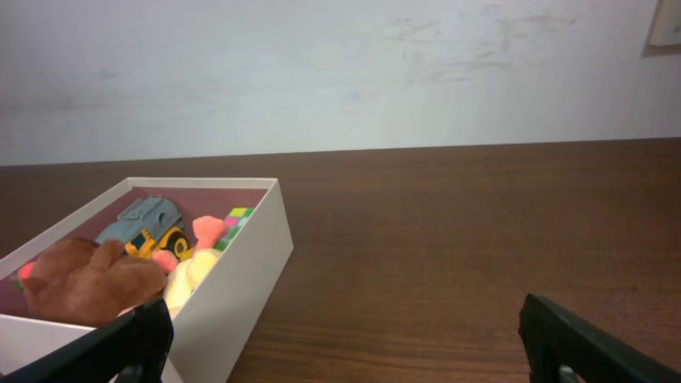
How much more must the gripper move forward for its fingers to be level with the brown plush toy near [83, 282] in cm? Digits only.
14.4

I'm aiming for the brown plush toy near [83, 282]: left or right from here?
left

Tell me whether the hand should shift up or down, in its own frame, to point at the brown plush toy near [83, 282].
down

